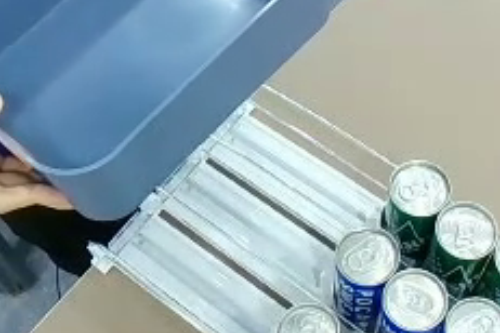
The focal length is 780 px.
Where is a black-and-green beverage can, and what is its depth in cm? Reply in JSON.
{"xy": [464, 236], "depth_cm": 59.8}
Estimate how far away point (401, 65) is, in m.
0.826
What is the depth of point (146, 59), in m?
0.590
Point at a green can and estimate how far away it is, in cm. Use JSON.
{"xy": [420, 189], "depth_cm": 62.0}
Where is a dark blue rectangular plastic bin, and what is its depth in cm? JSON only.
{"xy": [135, 9], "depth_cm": 61.0}
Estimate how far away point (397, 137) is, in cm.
79.5
